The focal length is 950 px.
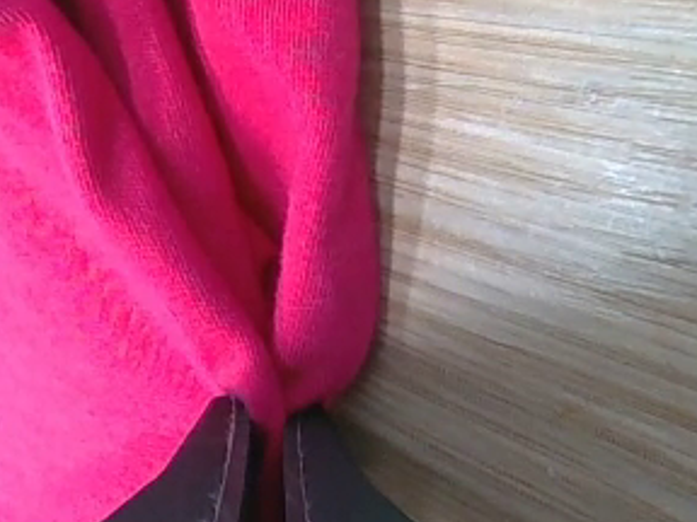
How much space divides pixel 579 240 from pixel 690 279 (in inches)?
0.53

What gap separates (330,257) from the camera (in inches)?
4.87

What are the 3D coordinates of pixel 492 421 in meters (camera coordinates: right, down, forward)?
(0.019, 0.021, 0.126)

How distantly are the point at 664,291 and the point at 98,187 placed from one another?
0.254ft

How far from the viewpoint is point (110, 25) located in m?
0.139

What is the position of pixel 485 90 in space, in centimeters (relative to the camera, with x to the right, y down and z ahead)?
(1.6, -2.0, 11.4)

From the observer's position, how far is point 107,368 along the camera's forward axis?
16.1cm

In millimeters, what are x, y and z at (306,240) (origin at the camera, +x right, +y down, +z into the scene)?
(-6, -3, 123)

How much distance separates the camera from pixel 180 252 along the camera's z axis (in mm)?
132

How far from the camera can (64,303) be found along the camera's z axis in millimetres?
165

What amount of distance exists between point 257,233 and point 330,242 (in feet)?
0.059

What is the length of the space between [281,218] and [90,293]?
0.043 metres

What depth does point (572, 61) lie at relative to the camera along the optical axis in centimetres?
10.5

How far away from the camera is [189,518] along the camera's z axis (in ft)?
0.298

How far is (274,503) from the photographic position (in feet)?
0.415

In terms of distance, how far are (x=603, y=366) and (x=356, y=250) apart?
0.116 ft

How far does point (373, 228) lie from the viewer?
5.10 inches
